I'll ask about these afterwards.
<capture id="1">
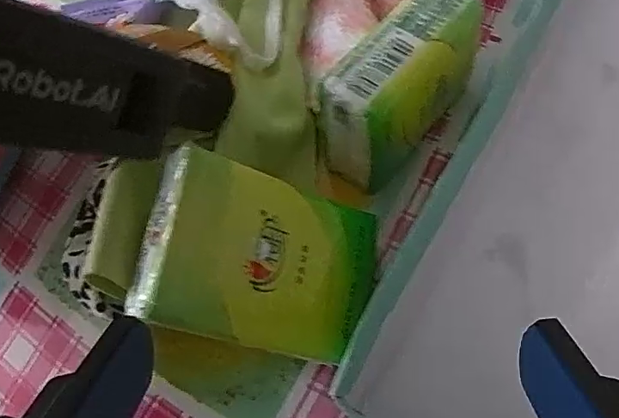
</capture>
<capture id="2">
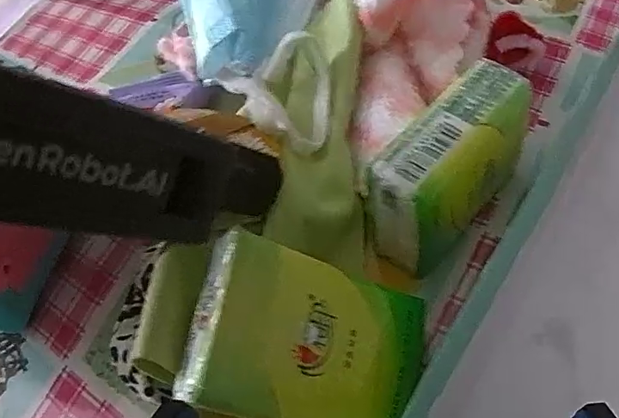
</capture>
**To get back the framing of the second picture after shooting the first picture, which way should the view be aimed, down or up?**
Up.

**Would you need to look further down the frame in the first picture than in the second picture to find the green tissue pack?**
No.

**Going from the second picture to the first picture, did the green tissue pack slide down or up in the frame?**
Up.

